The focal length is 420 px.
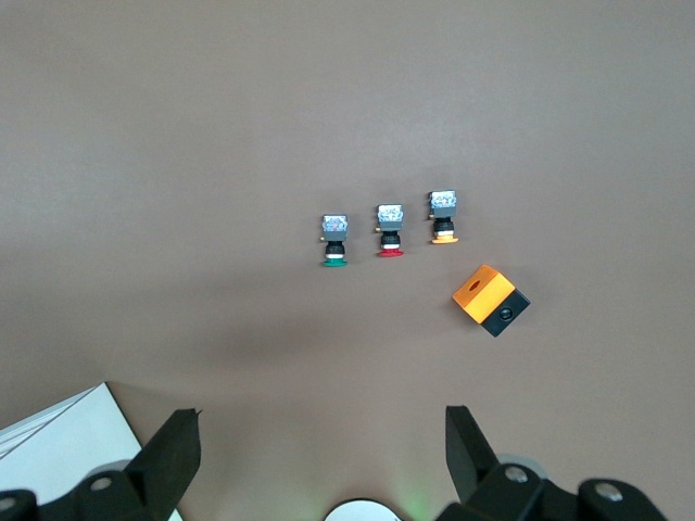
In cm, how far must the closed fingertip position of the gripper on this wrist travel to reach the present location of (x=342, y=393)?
55.8

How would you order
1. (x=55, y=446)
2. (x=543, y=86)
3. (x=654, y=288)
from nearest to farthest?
(x=55, y=446)
(x=543, y=86)
(x=654, y=288)

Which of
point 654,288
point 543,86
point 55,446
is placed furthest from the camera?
point 654,288

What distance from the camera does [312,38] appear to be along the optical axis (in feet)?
1.99

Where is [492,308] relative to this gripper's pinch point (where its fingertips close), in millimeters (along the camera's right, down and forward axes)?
(212, 6, 429)

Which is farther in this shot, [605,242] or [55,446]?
[605,242]

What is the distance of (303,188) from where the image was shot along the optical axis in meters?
0.64

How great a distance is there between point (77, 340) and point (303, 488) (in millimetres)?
457

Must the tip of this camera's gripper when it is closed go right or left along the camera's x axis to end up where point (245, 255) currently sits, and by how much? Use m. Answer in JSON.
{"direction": "left", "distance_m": 0.153}

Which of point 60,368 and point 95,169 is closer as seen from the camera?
point 95,169

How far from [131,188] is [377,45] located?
1.407 feet

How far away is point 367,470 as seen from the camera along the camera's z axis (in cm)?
72.3

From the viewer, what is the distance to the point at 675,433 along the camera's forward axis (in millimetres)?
706

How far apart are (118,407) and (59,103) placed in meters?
0.49

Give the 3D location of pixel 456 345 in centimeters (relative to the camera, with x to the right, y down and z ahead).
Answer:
(17.4, 13.6, 68.3)

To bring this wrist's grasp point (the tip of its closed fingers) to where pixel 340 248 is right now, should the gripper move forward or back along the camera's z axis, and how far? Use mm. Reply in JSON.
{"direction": "forward", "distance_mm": 472}

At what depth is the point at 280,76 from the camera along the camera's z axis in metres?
0.61

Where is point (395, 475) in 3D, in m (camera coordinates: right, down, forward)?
(0.080, 0.371, 0.724)

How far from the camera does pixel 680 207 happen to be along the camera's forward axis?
0.64m

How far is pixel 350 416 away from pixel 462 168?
1.446ft

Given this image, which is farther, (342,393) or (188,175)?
(342,393)

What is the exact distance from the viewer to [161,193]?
0.65m

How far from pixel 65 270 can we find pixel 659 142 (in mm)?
942

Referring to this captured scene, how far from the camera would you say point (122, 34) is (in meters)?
0.61

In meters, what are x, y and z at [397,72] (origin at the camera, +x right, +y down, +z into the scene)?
(0.070, -0.279, 0.613)

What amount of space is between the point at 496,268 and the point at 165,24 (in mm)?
616

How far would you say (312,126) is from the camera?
0.63 m
